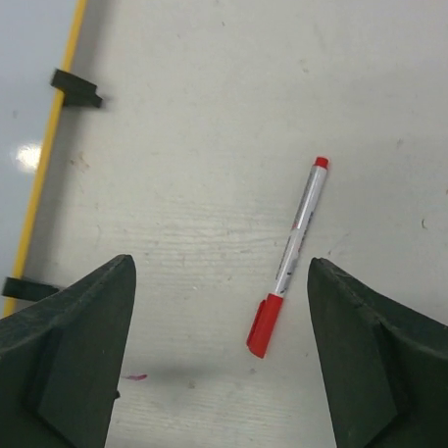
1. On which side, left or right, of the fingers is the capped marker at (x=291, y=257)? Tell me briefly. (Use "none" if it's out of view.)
To reach the capped marker at (x=291, y=257), the hand has to go right.
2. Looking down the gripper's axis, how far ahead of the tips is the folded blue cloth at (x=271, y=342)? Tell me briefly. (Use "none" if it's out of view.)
none
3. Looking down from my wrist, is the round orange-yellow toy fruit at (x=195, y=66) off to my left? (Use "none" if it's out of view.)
none
